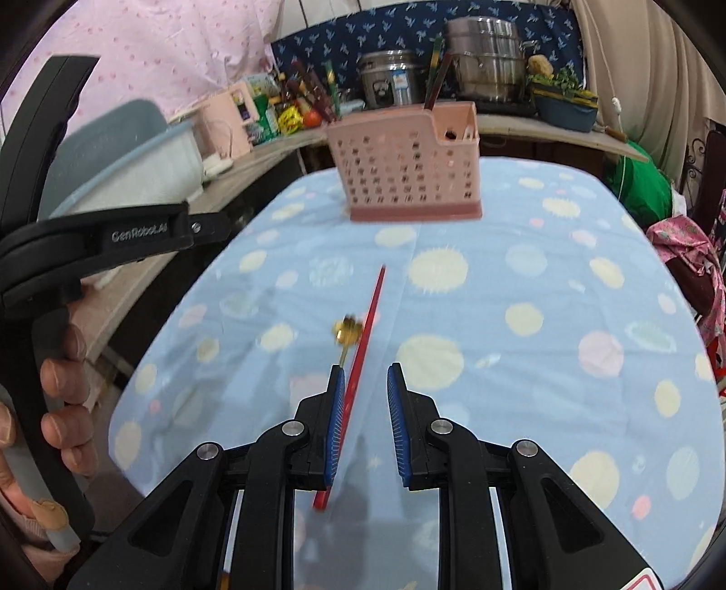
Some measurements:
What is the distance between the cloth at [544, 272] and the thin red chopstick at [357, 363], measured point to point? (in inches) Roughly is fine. Approximately 8 inches.
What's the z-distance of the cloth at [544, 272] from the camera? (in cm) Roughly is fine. Approximately 24 centimetres.
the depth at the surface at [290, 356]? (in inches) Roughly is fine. Approximately 10 inches.
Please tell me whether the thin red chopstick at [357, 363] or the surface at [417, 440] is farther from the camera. The thin red chopstick at [357, 363].
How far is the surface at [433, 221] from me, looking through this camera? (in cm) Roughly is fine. Approximately 34 centimetres.
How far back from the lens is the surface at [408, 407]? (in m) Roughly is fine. Approximately 0.09 metres.
